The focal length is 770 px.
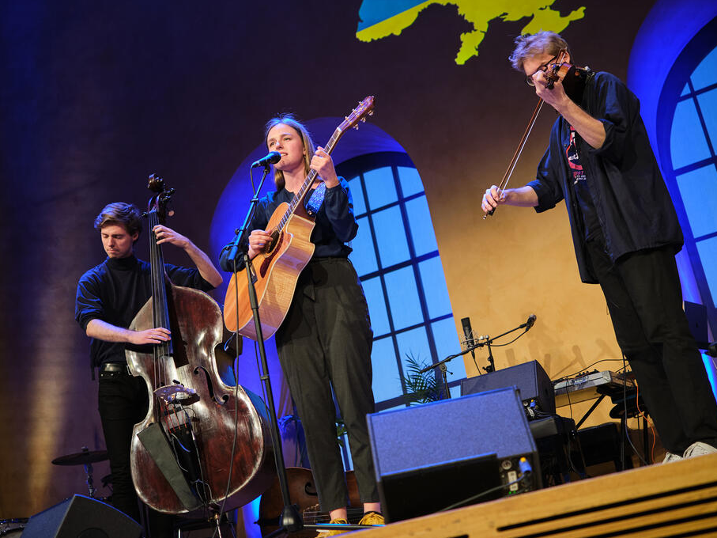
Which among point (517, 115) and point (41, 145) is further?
point (41, 145)

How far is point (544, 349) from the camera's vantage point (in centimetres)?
457

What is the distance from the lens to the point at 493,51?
501 centimetres

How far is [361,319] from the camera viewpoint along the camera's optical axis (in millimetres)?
2802

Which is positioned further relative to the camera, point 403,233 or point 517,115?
point 403,233

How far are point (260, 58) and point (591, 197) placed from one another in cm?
381

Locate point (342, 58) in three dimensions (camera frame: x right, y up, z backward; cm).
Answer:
(-11, 152, -554)

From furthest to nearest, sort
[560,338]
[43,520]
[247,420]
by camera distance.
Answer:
[560,338], [247,420], [43,520]

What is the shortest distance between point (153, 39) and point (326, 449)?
4.60 meters

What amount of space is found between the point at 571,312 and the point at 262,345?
8.38ft

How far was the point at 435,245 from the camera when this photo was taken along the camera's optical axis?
612 cm

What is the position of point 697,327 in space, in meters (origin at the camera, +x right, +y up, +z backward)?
(1.51, -0.26, -3.39)

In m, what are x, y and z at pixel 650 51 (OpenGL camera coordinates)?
(1.86, 1.39, -4.82)

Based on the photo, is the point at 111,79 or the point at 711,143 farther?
the point at 111,79

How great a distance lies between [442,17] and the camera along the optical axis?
524cm

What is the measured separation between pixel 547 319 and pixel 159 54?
3774 millimetres

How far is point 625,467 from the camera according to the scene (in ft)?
13.3

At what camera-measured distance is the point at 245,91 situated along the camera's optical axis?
5.86 metres

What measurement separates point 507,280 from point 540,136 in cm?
93

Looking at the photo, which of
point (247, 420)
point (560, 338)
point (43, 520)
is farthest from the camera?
point (560, 338)

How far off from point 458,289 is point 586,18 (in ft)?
6.15

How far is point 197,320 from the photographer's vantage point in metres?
3.39

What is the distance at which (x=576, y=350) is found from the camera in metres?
4.46
